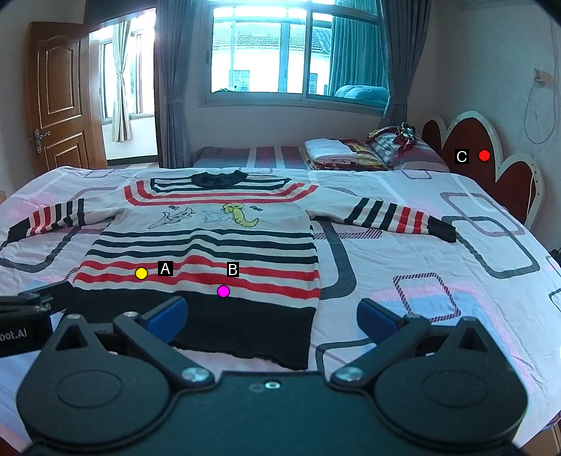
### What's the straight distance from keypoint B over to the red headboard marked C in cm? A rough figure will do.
178 cm

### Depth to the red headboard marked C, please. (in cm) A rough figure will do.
122 cm

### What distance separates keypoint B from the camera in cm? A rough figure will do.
33 cm

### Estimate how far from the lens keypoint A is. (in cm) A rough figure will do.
35 cm

